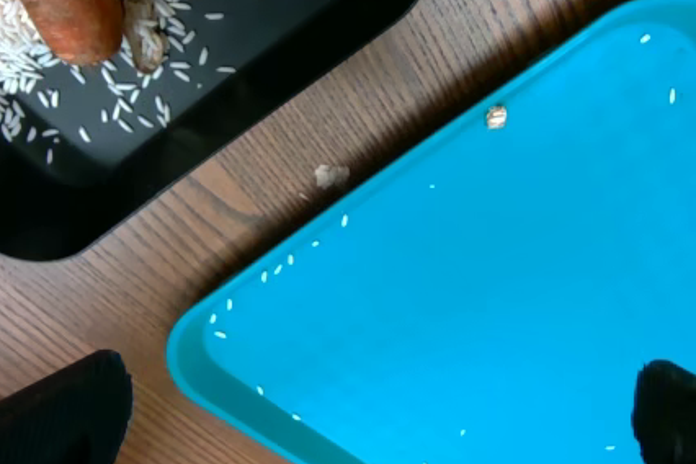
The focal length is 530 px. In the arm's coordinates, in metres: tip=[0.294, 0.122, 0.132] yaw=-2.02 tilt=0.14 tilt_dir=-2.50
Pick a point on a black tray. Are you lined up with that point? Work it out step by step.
Black tray: at (35, 208)
Spot straight below the gripper: (341, 104)
Gap right in the picture ~ -0.120 m
Gap up in the picture ~ -0.031 m
Picture right, in the arm's axes = (cos(yaw), sin(yaw)) = (cos(-2.02), sin(-2.02)) = (-0.434, -0.901)
Picture up, in the arm's axes = (-sin(yaw), cos(yaw)) = (0.901, -0.434)
Move = gap right * picture right + gap up * picture up = -0.120 * (-0.434, -0.901) + (-0.031) * (0.901, -0.434) = (0.024, 0.122) m
Target = tip + move = (0.294, 0.122) + (0.024, 0.122) = (0.318, 0.244) m
Length of the move = sqrt(0.024**2 + 0.122**2) = 0.124 m
Lined up (within 0.02 m)? 0.124 >= 0.02, so no
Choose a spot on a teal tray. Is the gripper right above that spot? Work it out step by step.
Teal tray: at (445, 327)
Spot straight below the gripper: (341, 104)
Gap right in the picture ~ 0.051 m
Gap up in the picture ~ -0.124 m
Picture right, in the arm's axes = (cos(yaw), sin(yaw)) = (cos(-2.02), sin(-2.02)) = (-0.434, -0.901)
Picture up, in the arm's axes = (-sin(yaw), cos(yaw)) = (0.901, -0.434)
Move = gap right * picture right + gap up * picture up = 0.051 * (-0.434, -0.901) + (-0.124) * (0.901, -0.434) = (-0.134, 0.008) m
Target = tip + move = (0.294, 0.122) + (-0.134, 0.008) = (0.160, 0.130) m
Length of the move = sqrt((-0.134)**2 + 0.008**2) = 0.134 m
Lined up (within 0.02 m)? 0.134 >= 0.02, so no
